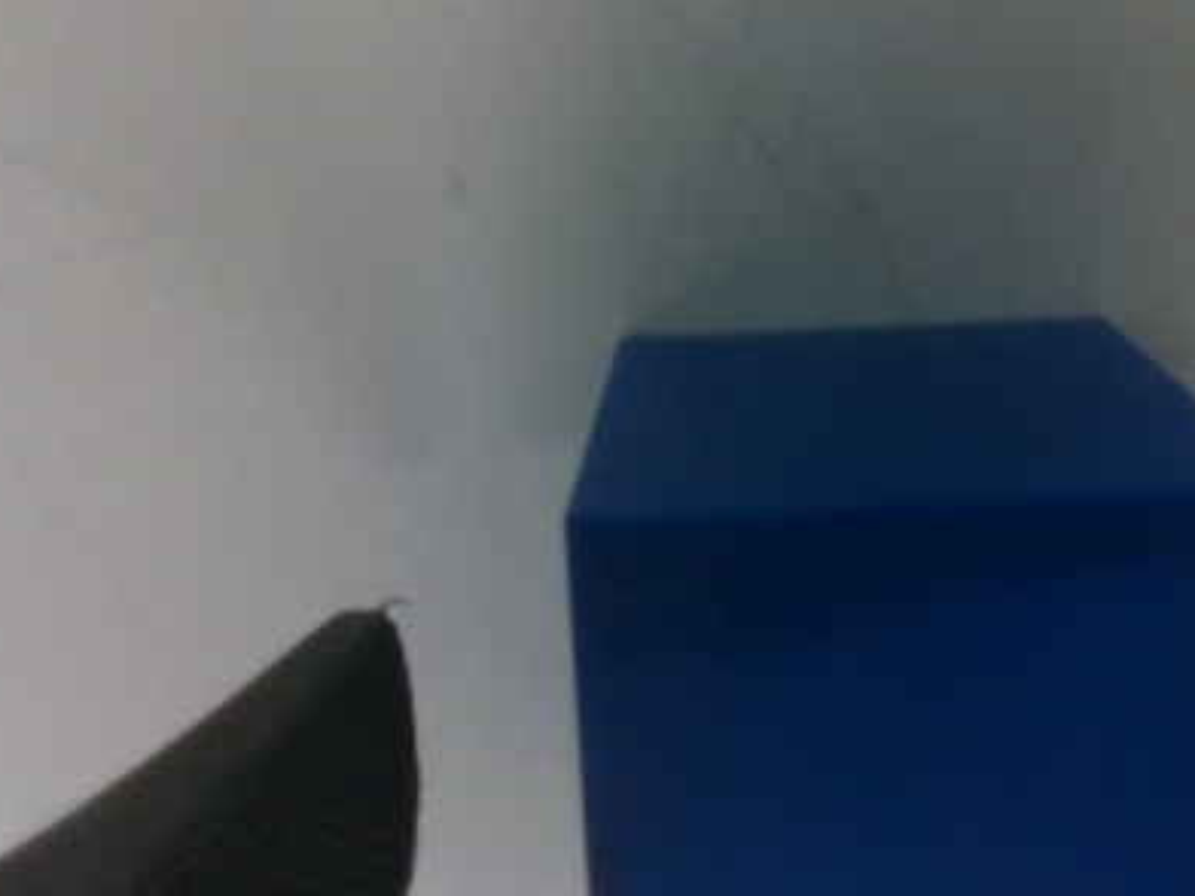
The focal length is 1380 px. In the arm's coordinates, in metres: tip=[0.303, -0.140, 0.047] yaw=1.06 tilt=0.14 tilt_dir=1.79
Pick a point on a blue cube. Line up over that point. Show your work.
Blue cube: at (922, 604)
Spot straight below the gripper: (828, 708)
Gap right in the image ≈ 0.005 m
Gap up in the image ≈ 0.018 m
Image right, in the arm's axes = (cos(yaw), sin(yaw)) = (cos(1.06), sin(1.06)) = (0.489, 0.872)
Image up, in the arm's axes = (-sin(yaw), cos(yaw)) = (-0.872, 0.489)
Move = gap right * image right + gap up * image up = 0.005 * (0.489, 0.872) + 0.018 * (-0.872, 0.489) = (-0.013, 0.013) m
Goal = tip + move = (0.303, -0.140) + (-0.013, 0.013) = (0.290, -0.127) m
Length of the move = sqrt((-0.013)^2 + 0.013^2) = 0.018 m
Lined up before the move (within 0.02 m)? 0.018 < 0.02, so yes
